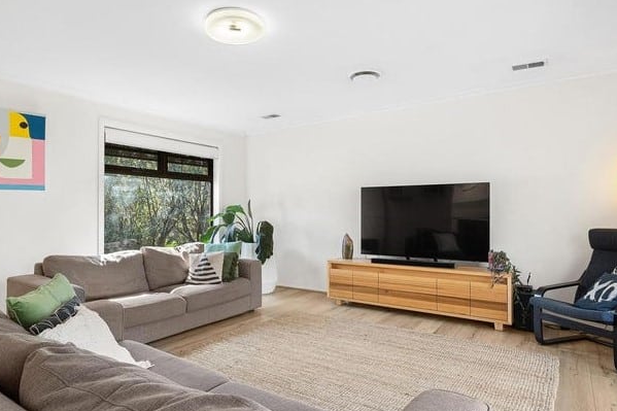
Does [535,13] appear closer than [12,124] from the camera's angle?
Yes

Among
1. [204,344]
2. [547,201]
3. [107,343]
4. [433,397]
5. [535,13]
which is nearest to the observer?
[433,397]

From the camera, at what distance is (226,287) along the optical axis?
3857 mm

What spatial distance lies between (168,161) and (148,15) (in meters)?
2.85

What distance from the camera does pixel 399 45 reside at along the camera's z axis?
2953 millimetres

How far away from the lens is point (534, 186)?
12.9 feet

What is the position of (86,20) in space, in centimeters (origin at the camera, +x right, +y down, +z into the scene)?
(-150, -124, 245)

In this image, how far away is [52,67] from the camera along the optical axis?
3226mm

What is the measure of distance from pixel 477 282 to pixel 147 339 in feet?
10.2

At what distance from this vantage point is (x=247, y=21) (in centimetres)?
245

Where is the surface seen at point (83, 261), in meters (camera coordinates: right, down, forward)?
(-2.05, 0.51, 3.33)

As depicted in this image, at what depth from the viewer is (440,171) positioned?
4.46 m

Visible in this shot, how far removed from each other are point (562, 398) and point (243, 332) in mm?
2494

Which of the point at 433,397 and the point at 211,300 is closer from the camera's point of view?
the point at 433,397

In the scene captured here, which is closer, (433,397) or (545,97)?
(433,397)

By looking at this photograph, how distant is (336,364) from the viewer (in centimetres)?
283

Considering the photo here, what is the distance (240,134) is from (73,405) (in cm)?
560

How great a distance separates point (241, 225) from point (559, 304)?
4077mm

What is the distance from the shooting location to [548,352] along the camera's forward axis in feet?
10.1

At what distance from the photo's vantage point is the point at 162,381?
2.76ft

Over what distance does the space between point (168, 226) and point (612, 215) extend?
4.97 meters

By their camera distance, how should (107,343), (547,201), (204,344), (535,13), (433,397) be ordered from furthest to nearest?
1. (547,201)
2. (204,344)
3. (535,13)
4. (107,343)
5. (433,397)

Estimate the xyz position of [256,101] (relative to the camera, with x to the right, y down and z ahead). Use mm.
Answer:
(-609, -1216, 4341)
